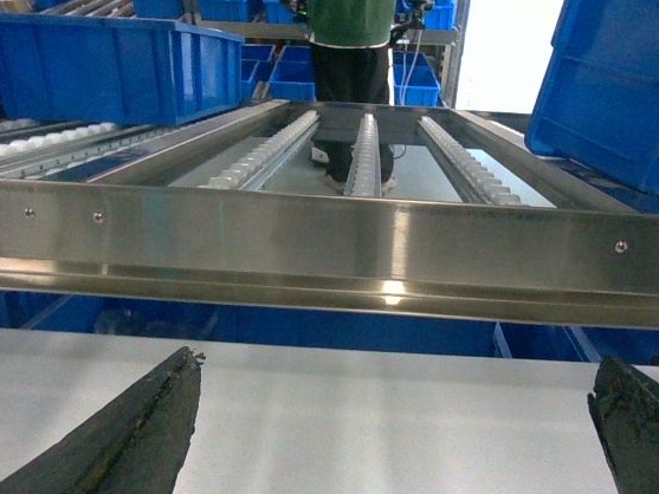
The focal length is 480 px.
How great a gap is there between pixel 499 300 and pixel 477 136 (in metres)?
0.623

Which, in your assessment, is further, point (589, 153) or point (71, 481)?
point (589, 153)

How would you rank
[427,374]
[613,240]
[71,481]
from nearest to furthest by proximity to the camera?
[71,481] < [613,240] < [427,374]

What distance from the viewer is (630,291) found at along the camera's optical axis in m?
0.363

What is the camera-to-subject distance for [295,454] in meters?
0.362

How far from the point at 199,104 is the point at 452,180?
0.552m

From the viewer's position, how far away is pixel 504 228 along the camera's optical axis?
35.1 centimetres

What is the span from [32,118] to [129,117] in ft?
0.591

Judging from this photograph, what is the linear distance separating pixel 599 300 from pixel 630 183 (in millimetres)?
131

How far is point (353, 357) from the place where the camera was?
0.457m

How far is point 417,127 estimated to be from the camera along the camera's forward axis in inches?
49.16

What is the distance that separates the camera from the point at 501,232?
35.1 cm

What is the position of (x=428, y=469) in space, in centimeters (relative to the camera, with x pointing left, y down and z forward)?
(-7.5, 16.9, 35.0)

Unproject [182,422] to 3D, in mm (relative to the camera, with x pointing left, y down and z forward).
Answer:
(29, 35, 94)

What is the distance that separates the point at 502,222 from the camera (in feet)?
1.144

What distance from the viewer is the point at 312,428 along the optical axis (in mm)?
383

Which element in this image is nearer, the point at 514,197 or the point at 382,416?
the point at 382,416

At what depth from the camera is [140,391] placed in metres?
0.084

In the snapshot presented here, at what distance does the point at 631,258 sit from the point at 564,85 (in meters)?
0.250

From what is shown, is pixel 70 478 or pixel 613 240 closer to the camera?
pixel 70 478

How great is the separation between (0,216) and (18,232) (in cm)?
1.7

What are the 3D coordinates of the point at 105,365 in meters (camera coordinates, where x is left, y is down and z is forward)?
(0.208, 0.111, 0.447)

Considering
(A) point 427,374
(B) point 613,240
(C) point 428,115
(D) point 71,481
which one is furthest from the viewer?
(C) point 428,115
